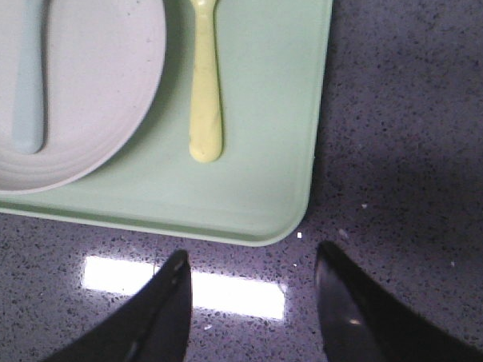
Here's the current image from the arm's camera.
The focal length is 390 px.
Horizontally in the image, the plate near (105, 31) is, relative to the light-green tray near (247, 197), to the left.
best vertical move in the frame to get closer to the plate near (105, 31): up
For the light-green tray near (247, 197) versus the plate near (105, 31) in the camera frame, the vertical direction is down.
